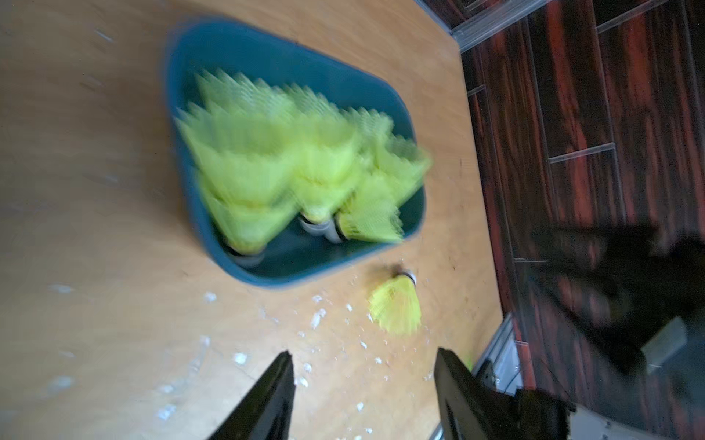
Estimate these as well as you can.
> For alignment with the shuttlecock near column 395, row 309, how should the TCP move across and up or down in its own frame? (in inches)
Right: 1.9 inches, down: 5.8 inches.
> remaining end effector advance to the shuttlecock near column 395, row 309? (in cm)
17.2 centimetres.
